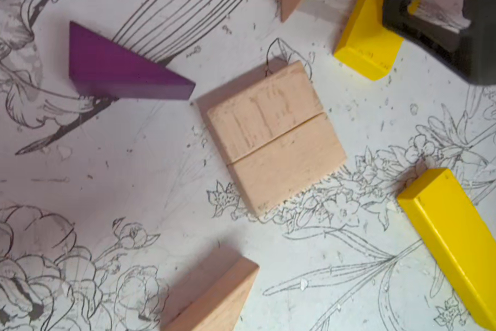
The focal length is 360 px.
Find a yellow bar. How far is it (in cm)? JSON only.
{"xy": [435, 203], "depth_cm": 20.6}
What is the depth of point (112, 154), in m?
0.20
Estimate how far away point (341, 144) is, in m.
0.20
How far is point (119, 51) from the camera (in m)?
0.17
